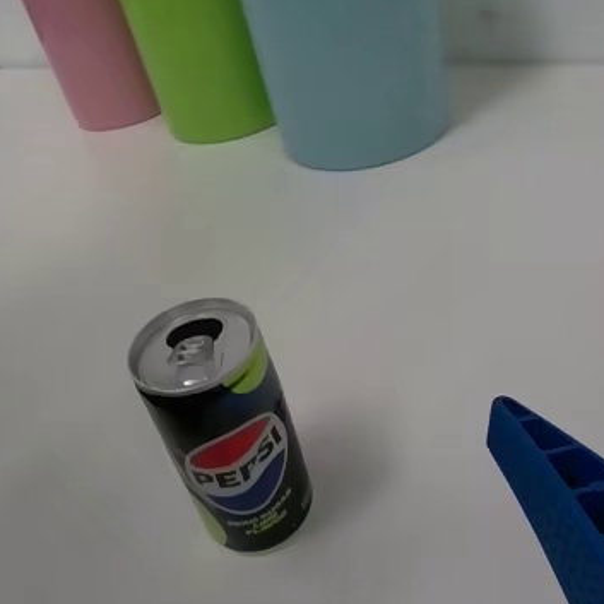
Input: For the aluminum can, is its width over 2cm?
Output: yes
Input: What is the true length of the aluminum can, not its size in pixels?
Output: 11.2cm
